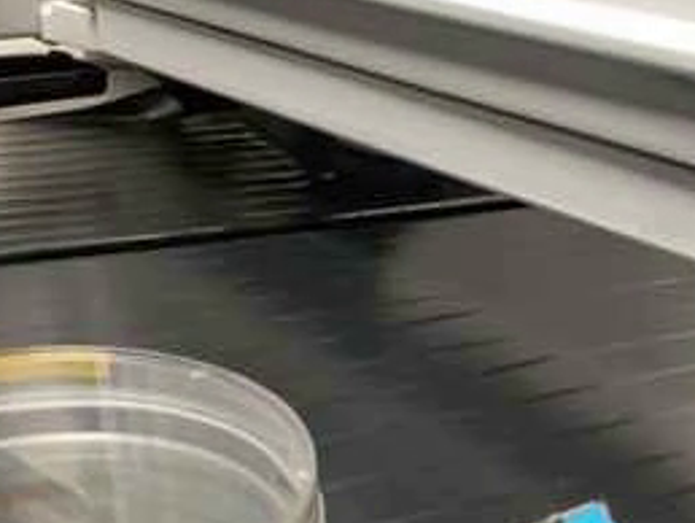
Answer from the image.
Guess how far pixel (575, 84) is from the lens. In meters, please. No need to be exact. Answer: ~0.28 meters.
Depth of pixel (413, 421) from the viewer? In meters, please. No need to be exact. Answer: ~0.27 meters.
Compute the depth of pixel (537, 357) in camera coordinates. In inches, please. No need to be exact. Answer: ~12 inches.
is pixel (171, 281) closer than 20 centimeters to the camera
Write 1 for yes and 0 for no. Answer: 0
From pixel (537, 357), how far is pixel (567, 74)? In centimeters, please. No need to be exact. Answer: ~7 centimeters.
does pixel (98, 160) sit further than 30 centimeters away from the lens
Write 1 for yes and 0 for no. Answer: 1
